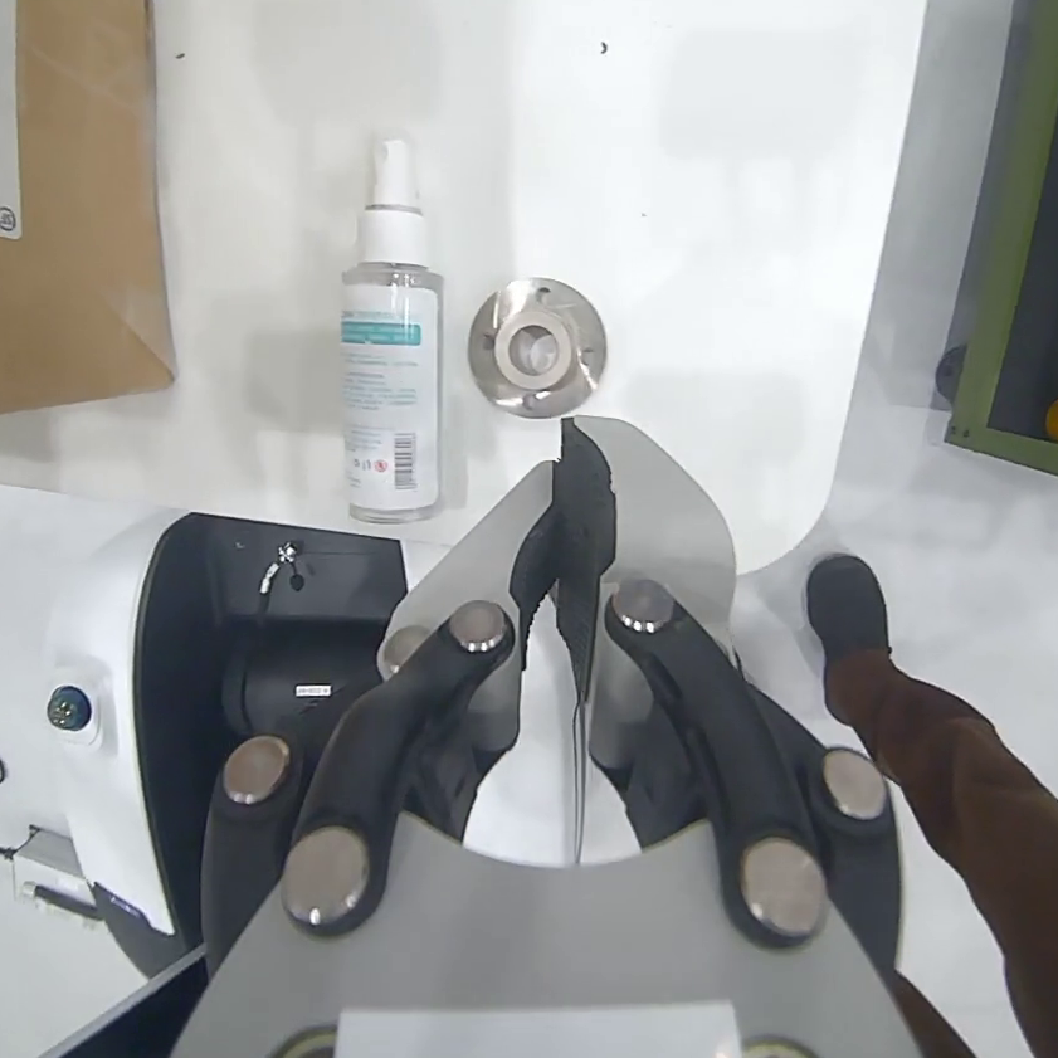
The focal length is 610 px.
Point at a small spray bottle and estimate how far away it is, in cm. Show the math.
Location: (393, 293)
Endpoints: (389, 522), (394, 139)
Span in pixels = √((394 - 389)² + (522 - 139)²) = 383 px
Actual span ≈ 14.5 cm
Distance from the camera = focal length · actual span / span in pixels = 610 · 14.5 / 383 = 23.1 cm
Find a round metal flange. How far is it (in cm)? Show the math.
Location: (537, 344)
Endpoints: (537, 278), (537, 418)
Span in pixels = 418 - 278 = 140 px
Actual span ≈ 5.6 cm
Distance from the camera = focal length · actual span / span in pixels = 610 · 5.6 / 140 = 24.4 cm
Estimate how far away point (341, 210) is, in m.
0.245
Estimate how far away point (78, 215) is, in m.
0.205
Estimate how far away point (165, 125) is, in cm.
24.3
